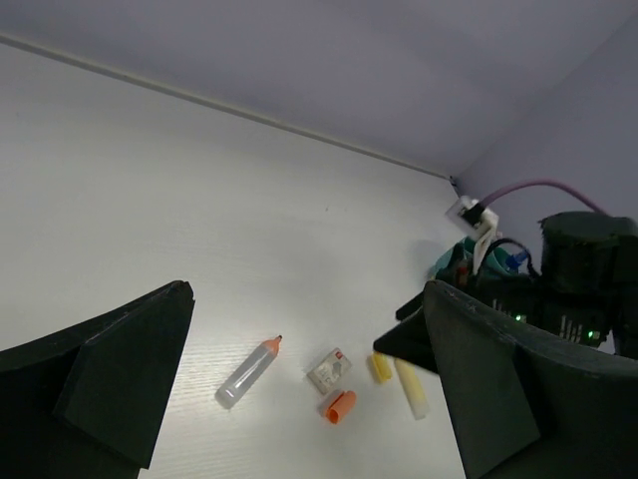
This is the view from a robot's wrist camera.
> For the orange stub at <344, 403>, what's the left/right correction for the gripper? (in centimetres) Positive means right.
+3.2
> If the hand keeps moving straight where it points, how far until the fingertips are level with the orange stub at <344, 403>? (in centimetres)
6.0
> The yellow marker at <380, 363> is how far from the camera? (in centimetres)
52.0
> I'm aiming for the yellow marker at <380, 363>: left or right from here?
right
